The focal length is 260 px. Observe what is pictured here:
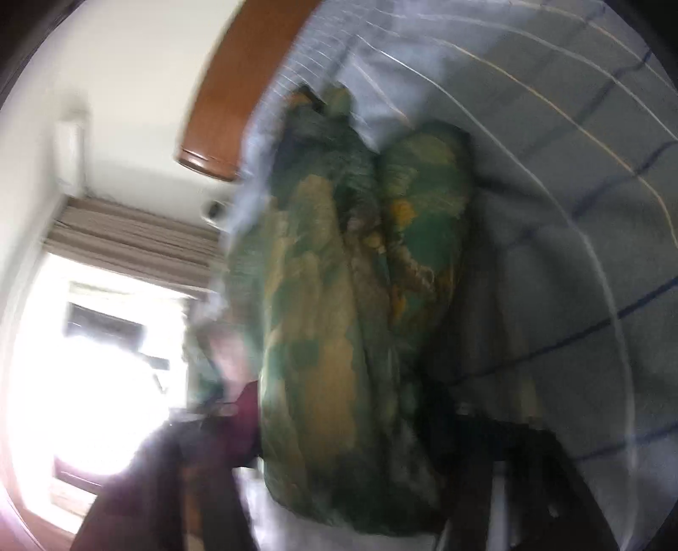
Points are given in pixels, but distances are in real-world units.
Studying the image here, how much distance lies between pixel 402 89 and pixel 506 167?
0.181 m

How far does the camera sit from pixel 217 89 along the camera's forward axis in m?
1.123

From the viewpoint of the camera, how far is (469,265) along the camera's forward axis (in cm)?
12.3

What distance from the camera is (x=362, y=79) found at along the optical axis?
1.044 feet

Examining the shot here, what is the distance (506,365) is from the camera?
9.4cm

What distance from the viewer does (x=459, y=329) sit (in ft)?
0.394

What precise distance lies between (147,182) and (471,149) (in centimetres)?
258.1

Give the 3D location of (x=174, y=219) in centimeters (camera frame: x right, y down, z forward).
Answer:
(-166.3, -71.1, 215.1)

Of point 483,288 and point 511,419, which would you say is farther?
point 483,288

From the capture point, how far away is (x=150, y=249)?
6.282ft

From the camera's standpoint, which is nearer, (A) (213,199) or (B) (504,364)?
(B) (504,364)

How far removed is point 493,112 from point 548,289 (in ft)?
0.388

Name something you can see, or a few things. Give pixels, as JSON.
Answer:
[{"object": "green cloth", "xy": [339, 262]}, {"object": "bright window", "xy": [97, 360]}]

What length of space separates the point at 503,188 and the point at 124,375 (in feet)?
11.000

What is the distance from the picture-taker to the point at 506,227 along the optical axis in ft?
0.356

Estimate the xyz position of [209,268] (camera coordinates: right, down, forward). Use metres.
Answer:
(-1.237, -0.213, 2.211)

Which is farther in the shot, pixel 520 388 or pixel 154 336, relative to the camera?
pixel 154 336

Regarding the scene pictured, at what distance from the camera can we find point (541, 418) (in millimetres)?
72
